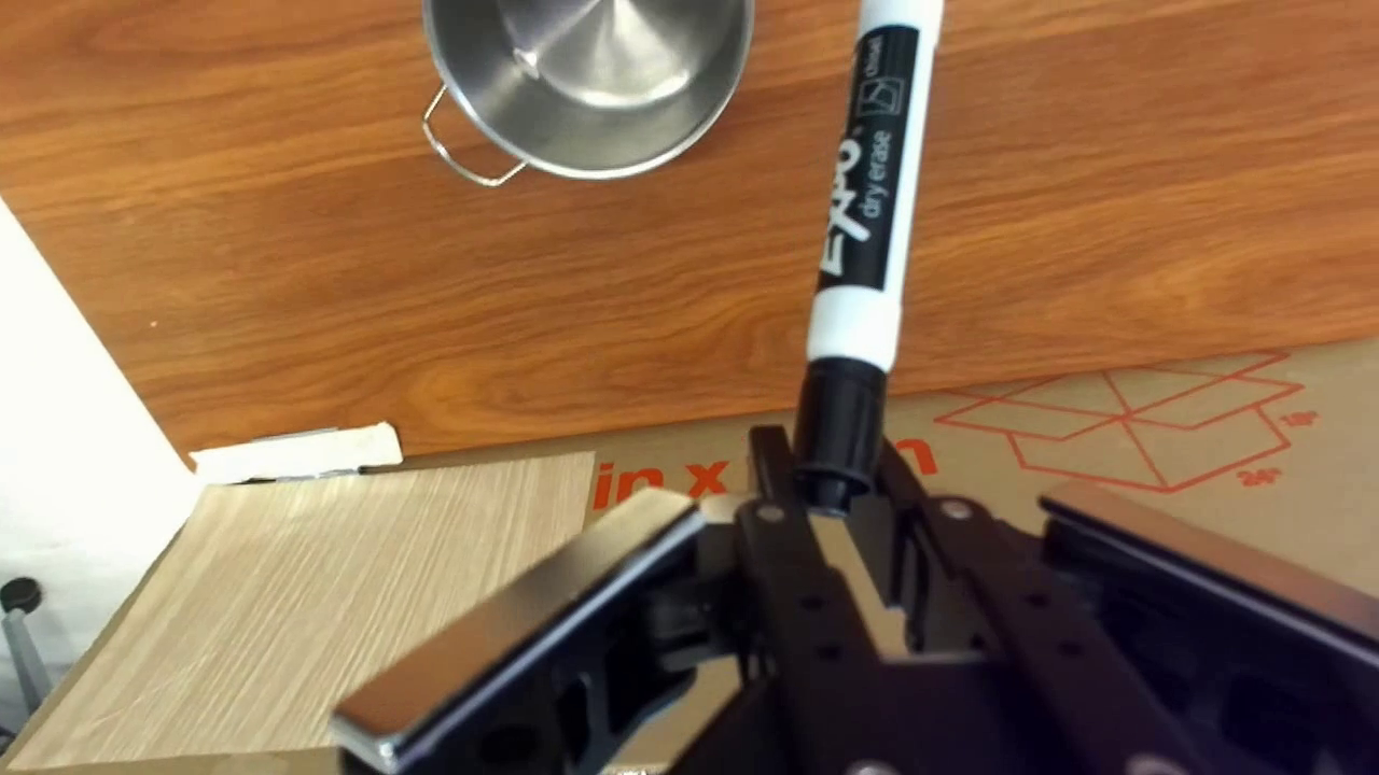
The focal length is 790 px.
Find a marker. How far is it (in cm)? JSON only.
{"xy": [871, 183], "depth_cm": 16.0}
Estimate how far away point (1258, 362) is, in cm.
35.5
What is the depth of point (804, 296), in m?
0.35
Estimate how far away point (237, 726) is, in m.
0.31
